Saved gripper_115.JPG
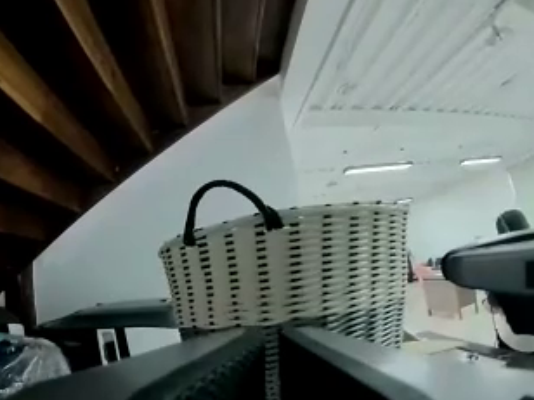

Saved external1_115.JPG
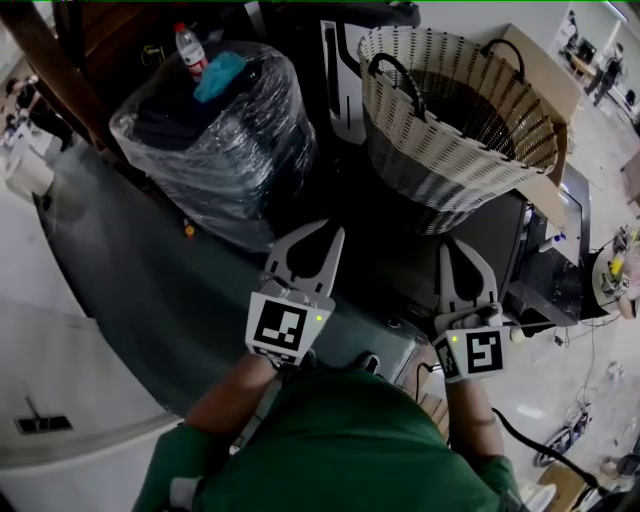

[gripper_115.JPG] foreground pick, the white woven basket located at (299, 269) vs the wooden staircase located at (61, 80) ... The white woven basket
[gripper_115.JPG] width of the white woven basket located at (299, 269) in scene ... 5.4 inches
